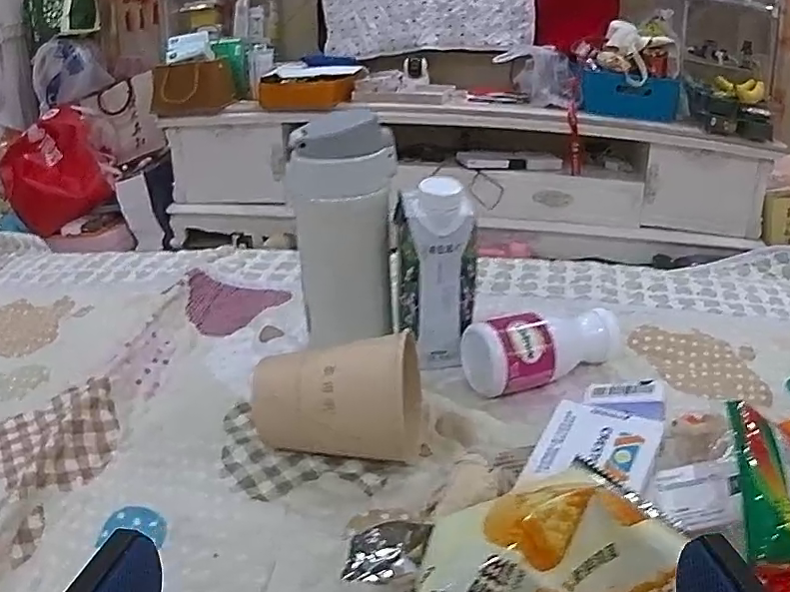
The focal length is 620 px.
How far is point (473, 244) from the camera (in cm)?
39.6
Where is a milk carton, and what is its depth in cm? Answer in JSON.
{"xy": [438, 280], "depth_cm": 40.0}
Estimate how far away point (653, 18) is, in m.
1.499
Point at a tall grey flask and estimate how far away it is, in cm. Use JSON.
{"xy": [339, 230], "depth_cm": 38.5}
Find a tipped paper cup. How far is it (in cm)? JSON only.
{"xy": [344, 394], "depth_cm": 31.5}
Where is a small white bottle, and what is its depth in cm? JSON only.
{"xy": [533, 344], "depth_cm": 38.8}
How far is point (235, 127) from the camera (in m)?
1.715
